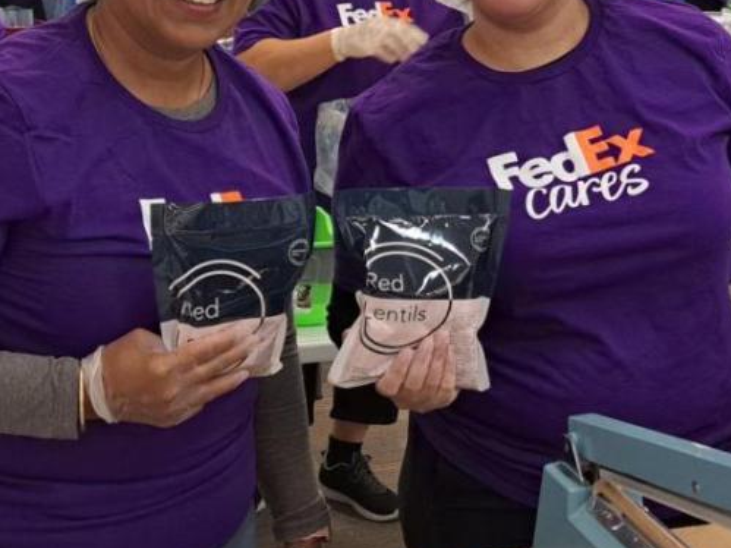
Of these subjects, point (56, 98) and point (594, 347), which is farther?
point (594, 347)

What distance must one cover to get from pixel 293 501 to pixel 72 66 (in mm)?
580

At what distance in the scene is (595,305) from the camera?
1351 mm

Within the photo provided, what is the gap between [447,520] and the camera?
1459 millimetres

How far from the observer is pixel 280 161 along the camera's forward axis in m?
1.26

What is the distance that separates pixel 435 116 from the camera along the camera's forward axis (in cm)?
137

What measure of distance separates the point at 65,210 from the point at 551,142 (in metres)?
0.56

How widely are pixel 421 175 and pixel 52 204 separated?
0.47m

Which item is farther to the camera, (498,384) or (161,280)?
(498,384)

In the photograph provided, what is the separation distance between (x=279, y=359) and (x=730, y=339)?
55cm

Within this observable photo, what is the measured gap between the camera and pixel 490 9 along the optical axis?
137 centimetres

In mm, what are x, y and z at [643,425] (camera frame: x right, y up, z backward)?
(296, -162, -1369)

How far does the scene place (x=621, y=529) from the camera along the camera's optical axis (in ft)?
3.50

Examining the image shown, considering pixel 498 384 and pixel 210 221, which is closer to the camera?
pixel 210 221

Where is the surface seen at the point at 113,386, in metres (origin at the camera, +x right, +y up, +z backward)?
(-0.22, -0.10, -1.04)

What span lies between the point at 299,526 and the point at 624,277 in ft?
1.51

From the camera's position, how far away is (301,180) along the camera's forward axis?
1290mm

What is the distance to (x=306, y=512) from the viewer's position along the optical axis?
4.61 ft

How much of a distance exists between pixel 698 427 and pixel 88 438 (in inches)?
26.9

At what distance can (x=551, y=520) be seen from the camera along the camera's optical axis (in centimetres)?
112

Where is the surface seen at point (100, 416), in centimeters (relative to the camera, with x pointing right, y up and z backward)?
(-24, -13, -106)
